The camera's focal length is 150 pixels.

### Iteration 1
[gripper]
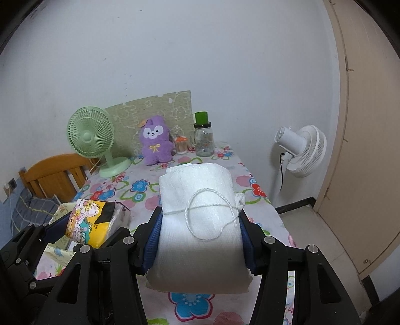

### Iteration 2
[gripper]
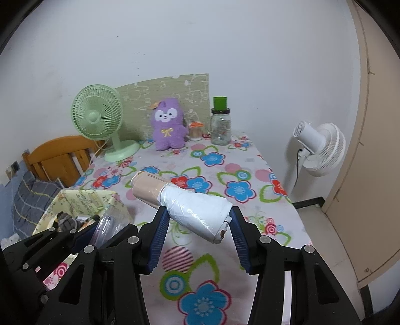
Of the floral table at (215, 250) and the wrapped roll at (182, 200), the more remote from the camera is the floral table.
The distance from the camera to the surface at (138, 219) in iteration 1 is 382 mm.
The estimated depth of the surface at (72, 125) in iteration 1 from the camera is 427 mm.
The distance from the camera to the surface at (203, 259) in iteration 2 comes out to 245 mm.
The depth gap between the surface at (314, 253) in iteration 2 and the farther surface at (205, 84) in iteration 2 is 535 mm.
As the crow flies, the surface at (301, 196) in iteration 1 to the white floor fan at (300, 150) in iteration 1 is 702 mm.
